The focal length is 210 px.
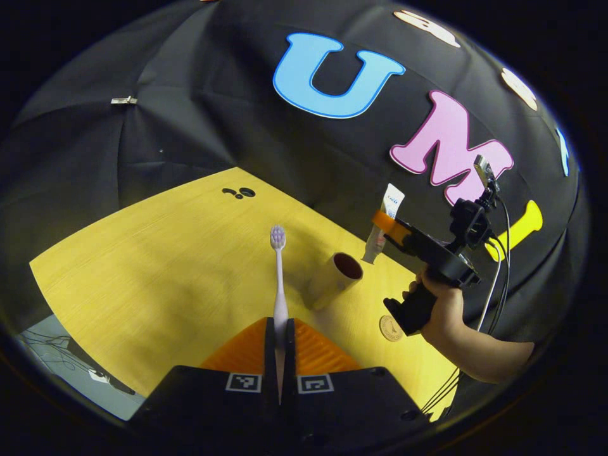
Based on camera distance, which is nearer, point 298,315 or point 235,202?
point 298,315

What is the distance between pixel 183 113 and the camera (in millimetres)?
492

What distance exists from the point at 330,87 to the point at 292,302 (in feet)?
2.018

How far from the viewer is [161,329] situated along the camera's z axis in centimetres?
19.7

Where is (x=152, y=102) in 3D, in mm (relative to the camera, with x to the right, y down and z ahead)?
(-458, -461, 383)

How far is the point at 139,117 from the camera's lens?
38.1 cm

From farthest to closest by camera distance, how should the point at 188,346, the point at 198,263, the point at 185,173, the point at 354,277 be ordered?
the point at 185,173 > the point at 354,277 > the point at 198,263 > the point at 188,346

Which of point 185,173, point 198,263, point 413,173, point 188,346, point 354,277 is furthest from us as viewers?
point 185,173

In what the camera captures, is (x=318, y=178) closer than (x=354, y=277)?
No

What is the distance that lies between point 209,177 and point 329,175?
38.9 centimetres

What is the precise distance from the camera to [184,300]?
10.08 inches

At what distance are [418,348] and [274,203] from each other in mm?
663

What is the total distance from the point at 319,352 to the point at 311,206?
2.146 feet

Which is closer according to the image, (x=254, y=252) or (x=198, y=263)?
(x=198, y=263)

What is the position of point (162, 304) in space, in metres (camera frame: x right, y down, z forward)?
(-0.207, 0.131, 0.227)

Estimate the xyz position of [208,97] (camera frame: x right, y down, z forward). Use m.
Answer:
(-0.305, -0.511, 0.495)

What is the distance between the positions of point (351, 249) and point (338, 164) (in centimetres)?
30.4

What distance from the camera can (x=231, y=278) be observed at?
13.37 inches

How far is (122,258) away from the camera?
0.237m

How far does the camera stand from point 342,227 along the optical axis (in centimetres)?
72.6

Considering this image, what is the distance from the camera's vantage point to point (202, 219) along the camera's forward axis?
0.423 m

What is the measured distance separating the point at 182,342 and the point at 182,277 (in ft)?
0.425

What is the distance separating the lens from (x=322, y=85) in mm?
431
